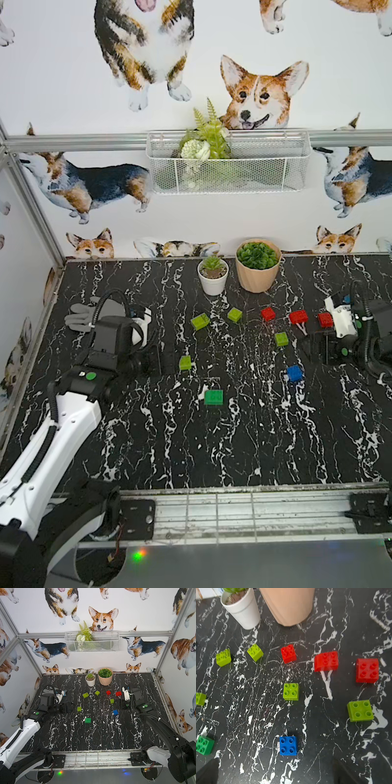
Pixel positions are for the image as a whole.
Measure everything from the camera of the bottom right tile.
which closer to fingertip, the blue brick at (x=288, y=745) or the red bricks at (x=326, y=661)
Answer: The blue brick.
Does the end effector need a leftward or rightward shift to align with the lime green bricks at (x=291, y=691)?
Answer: Right.
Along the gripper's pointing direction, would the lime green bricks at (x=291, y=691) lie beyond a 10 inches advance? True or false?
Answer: False.
